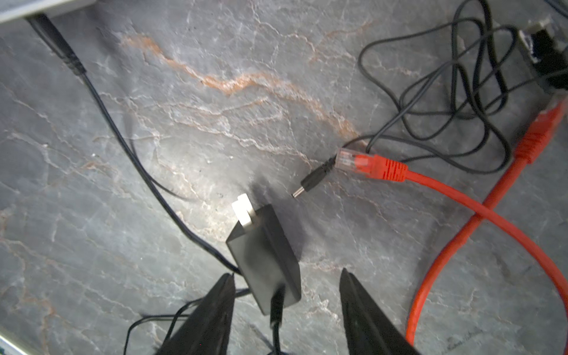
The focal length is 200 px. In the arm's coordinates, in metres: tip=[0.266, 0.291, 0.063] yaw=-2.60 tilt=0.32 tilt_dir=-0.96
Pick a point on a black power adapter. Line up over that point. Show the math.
Black power adapter: pixel (257, 242)
Where the gripper would land: (285, 259)
Gap right in the image ≈ -0.015 m
Gap up in the image ≈ 0.012 m
Image right, in the arm's axes = (cos(yaw), sin(yaw)) = (cos(-2.60), sin(-2.60)) = (-0.857, -0.516)
Image up, in the arm's axes = (-sin(yaw), cos(yaw)) = (0.516, -0.857)
Move = gap right × image right + gap up × image up = -0.015 × (-0.857, -0.516) + 0.012 × (0.516, -0.857) = (0.019, -0.003) m
Target = tip + move = (0.266, 0.291) + (0.019, -0.003) = (0.285, 0.288) m
Distance to move = √(0.019² + (-0.003)²) = 0.019 m
Lined up before moving (within 0.02 m)? 0.019 < 0.02, so yes
